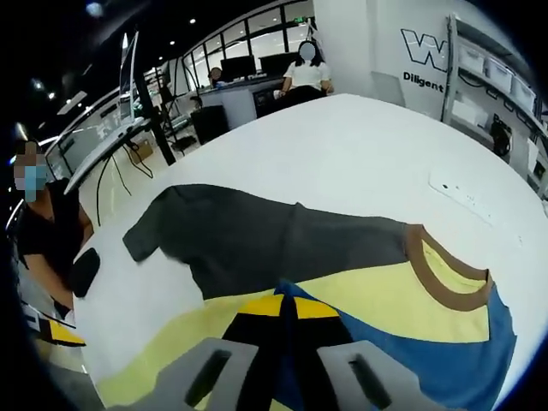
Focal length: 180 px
Tell me if the round white worktop seen at (360, 163) is beyond 100 millimeters from the camera. Yes or no?
Yes
depth of the surface at (276, 237)
Close to 175 millimeters.
In terms of distance from the camera, by what margin does the surface at (408, 184) exceed the grey sleeve seen at (248, 240)?
Just about 41 millimeters.
Between the surface at (264, 259) and the surface at (400, 123), which is at greater depth?
I'd go with the surface at (400, 123).
I wonder if the surface at (166, 253) is further away from the camera than the surface at (252, 133). Yes or no?
No
The surface at (315, 306) is how far from the camera?
About 96 millimeters.
Straight-line distance, the round white worktop seen at (360, 163) to the grey sleeve seen at (248, 240)?
Approximately 204 millimeters.
